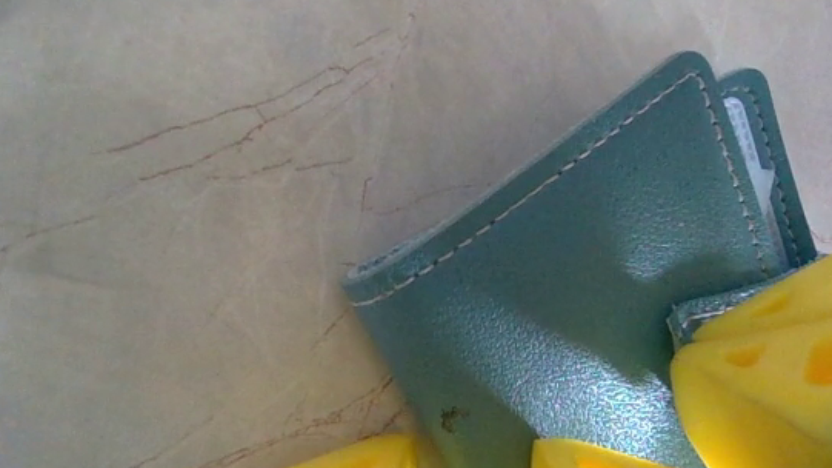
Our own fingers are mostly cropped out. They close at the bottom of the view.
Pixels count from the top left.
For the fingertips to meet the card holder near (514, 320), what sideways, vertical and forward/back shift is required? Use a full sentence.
Reaching the card holder near (514, 320) means the fingers travel 0.6 cm right, 2.3 cm up and 0.4 cm forward.

